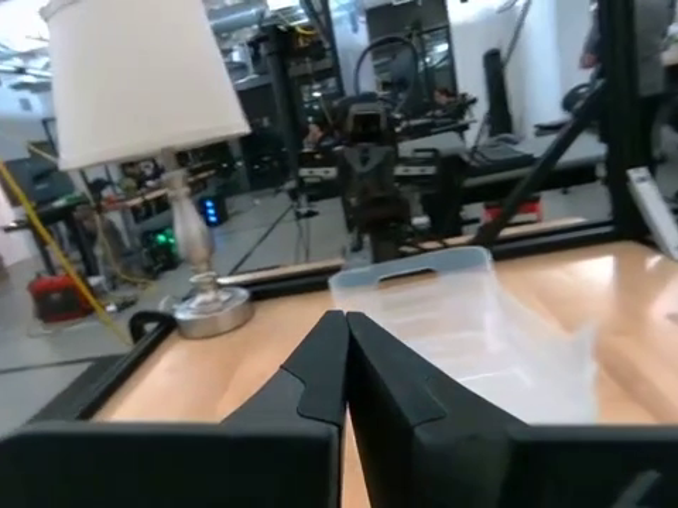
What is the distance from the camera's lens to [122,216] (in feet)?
14.68

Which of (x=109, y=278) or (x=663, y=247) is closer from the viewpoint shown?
(x=663, y=247)

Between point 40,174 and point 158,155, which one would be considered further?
point 40,174

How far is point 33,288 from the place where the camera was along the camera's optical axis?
12.528ft

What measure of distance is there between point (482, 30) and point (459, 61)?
0.30 metres

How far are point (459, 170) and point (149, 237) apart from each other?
429.6 cm

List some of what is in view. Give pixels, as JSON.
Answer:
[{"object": "clear baskets", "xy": [482, 318]}]

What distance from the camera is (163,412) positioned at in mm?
497

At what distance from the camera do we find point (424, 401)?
0.07m

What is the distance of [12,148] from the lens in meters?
4.76

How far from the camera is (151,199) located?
4.61 meters

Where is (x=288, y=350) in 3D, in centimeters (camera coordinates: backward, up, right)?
(-59.0, -12.6, -6.6)

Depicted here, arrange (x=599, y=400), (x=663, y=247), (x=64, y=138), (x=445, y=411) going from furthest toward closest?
(x=663, y=247) > (x=64, y=138) > (x=599, y=400) > (x=445, y=411)

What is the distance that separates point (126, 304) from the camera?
3.97 meters

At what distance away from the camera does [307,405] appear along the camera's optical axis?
63 millimetres

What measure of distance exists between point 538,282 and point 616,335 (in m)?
0.17

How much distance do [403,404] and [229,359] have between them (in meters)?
0.57

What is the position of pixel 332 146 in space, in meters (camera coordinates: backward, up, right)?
(-0.610, 0.143, -0.010)
